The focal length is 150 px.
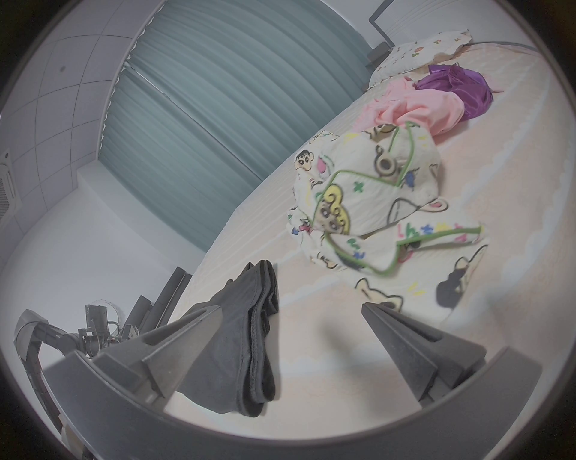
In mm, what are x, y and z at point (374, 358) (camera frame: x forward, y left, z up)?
(77, -58, -85)

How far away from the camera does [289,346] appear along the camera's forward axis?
5.19 inches

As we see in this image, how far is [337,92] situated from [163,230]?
2.850m

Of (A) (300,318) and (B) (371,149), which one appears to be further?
(A) (300,318)

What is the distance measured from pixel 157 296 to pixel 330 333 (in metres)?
2.602

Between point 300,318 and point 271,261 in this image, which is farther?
point 271,261

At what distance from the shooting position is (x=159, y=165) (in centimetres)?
155.1

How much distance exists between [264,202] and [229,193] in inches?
52.53

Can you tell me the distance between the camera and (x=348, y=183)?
0.332ft

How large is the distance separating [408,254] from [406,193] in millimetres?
44

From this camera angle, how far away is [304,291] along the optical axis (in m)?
0.170

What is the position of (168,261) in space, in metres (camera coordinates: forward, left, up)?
(1.927, 1.760, -0.450)

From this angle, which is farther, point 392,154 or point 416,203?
point 392,154

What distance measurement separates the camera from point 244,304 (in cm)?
20.5

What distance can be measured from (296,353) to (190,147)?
6.579ft

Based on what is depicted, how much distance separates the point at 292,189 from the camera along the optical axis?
47.0cm

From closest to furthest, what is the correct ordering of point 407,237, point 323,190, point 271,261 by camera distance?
point 407,237 → point 323,190 → point 271,261

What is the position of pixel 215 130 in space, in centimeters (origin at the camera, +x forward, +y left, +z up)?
(133.0, 72.9, 101.4)

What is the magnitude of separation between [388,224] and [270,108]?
1592 millimetres

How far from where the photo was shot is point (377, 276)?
0.103m

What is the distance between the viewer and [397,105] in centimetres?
13.2

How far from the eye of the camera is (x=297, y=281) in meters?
0.190

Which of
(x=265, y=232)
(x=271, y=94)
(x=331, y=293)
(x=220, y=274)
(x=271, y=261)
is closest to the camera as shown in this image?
(x=331, y=293)
